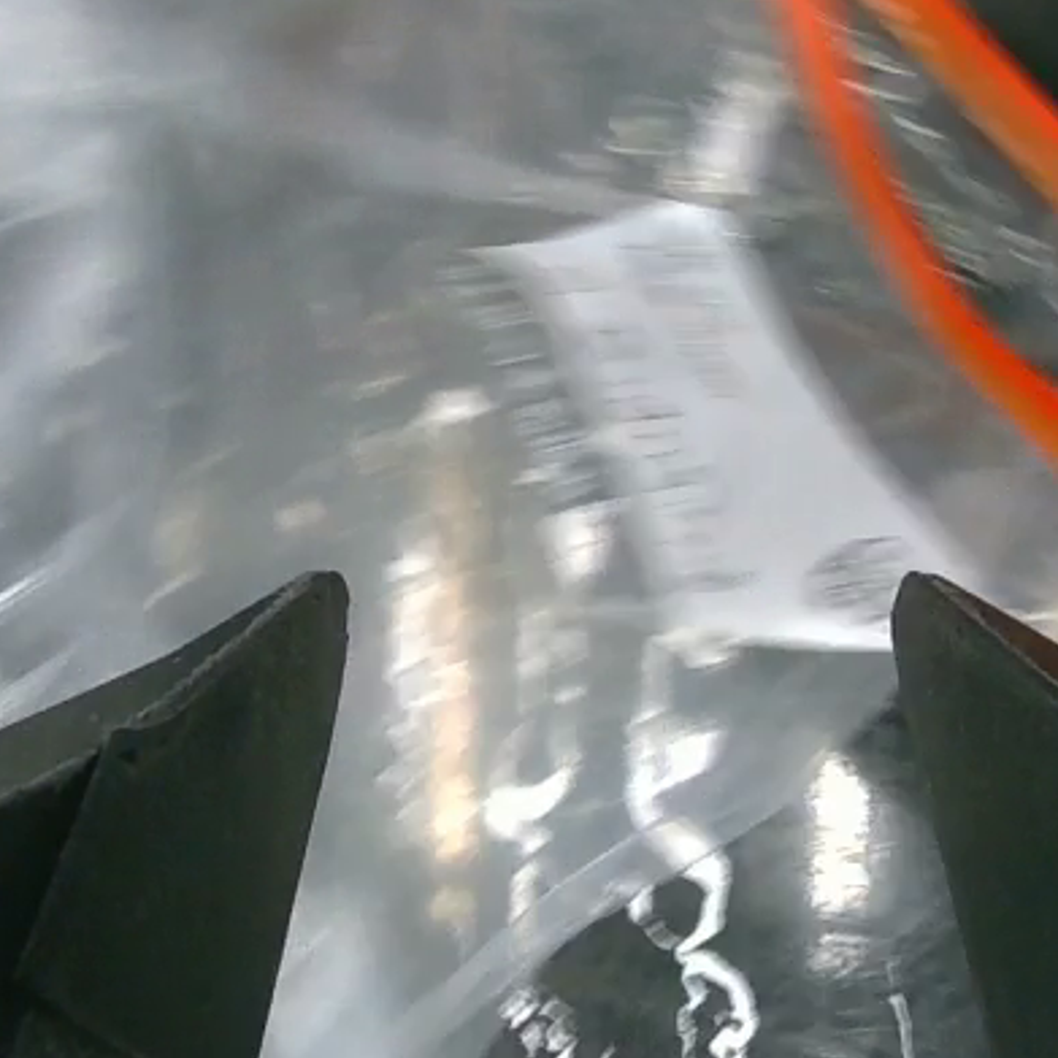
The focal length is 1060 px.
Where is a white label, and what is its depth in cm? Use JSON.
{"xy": [707, 409], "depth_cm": 26.9}
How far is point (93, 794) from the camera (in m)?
0.08
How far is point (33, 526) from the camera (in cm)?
31.0
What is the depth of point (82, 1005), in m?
0.08
